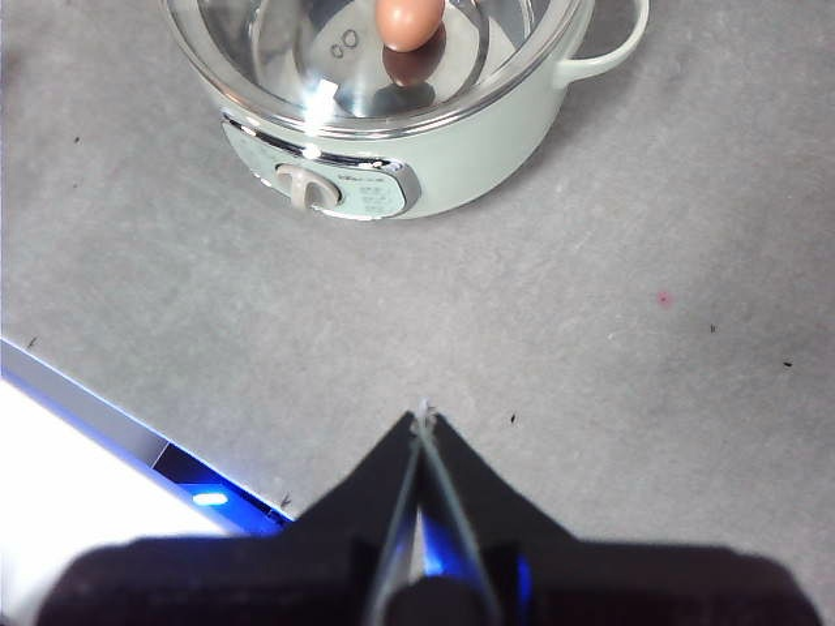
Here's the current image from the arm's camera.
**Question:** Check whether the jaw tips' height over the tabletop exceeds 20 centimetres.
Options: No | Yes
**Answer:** Yes

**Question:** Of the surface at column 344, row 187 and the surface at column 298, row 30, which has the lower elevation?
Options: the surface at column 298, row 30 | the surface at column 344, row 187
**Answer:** the surface at column 298, row 30

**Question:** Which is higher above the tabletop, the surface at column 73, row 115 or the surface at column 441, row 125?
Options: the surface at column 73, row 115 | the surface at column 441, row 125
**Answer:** the surface at column 441, row 125

